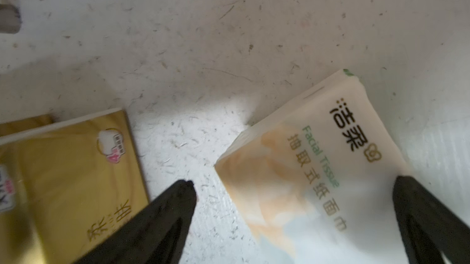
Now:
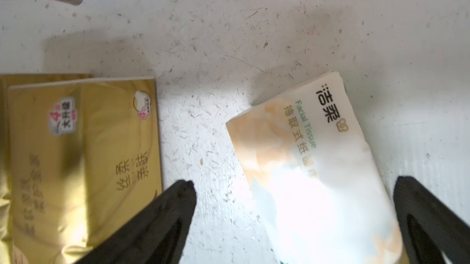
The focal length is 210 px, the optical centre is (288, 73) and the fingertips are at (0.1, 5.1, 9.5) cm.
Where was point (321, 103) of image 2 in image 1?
[339, 125]
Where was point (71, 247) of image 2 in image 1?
out of view
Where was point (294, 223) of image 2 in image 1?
out of view
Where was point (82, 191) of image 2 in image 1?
out of view
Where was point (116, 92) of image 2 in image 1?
[68, 140]
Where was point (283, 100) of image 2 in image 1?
[285, 127]
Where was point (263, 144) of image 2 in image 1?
[265, 191]
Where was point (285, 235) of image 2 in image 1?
out of view
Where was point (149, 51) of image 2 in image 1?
[111, 76]
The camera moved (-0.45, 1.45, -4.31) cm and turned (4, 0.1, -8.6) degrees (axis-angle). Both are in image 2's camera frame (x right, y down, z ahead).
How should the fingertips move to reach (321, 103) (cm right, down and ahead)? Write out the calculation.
Same point in image 1: (339, 125)
Lens distortion: small
Corrected for the turn = (339, 125) rotated by (-4, -0.1, 8.6) degrees = (330, 148)
Shift in y = 148 − 103 = 45 px
Pixels from centre = 148 − 73 = 75 px
Depth = (focal length × move down − pixels from centre × move ahead) ÷ shift = (210 × 1.45 − 75 × (-4.31)) ÷ 45 = (304.5 − (-323.25)) ÷ 45 = 627.75 ÷ 45 = 13.9 cm
Right of the camera ≈ 2.2 cm
Down from the camera ≈ 1.8 cm
Offset = (right, down, depth) − fingertips = (2.2, 1.8, 13.9) − (0.1, 5.1, 9.5) = (2.1, -3.3, 4.4) cm
Between the fingers? no
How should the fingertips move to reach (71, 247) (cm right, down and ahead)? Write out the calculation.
Same point in image 1: out of view, so can't triangulate
Depth ≈ 16.3 cm
Right of the camera ≈ -17.0 cm
Down from the camera ≈ 12.7 cm
Offset = (right, down, depth) − fingertips = (-17.0, 12.7, 16.3) − (0.1, 5.1, 9.5) = (-17.1, 7.6, 6.8) cm
Between the fingers? no
